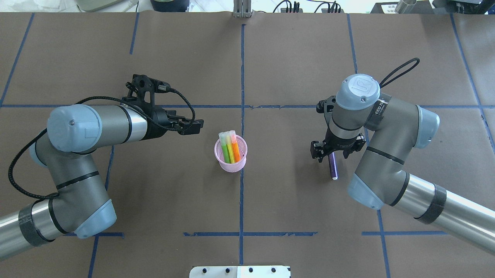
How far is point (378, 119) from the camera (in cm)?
53.5
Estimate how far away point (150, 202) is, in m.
0.79
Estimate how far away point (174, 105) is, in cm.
89.7
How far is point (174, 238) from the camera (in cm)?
75.0
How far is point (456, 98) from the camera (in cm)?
91.6
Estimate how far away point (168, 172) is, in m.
0.82
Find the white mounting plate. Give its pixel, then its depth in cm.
(197, 271), 71.0 cm
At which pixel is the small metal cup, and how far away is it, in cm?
(403, 6), 107.6 cm
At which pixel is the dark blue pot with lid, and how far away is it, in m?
(159, 5), 1.111 m
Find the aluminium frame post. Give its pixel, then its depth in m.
(241, 8), 0.994 m
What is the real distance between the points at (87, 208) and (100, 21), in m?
0.82
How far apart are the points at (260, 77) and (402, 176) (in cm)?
56.9
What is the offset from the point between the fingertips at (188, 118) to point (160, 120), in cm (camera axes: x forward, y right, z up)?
-14.2, -2.7, -1.6
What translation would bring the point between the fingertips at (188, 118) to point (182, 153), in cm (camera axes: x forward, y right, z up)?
12.2, -4.5, -10.1
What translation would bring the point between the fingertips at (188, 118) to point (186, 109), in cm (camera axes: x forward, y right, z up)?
16.7, -4.2, 4.3
